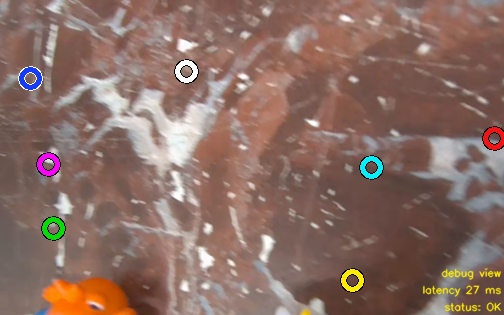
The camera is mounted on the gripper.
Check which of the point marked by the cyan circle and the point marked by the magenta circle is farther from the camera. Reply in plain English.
I'd go with the point marked by the magenta circle.
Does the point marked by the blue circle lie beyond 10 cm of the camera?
yep
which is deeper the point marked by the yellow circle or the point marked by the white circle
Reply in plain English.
The point marked by the white circle, it's more distant.
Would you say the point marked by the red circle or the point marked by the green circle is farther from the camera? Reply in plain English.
The point marked by the green circle is more distant.
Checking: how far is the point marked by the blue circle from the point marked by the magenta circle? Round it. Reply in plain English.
Just about 4 cm.
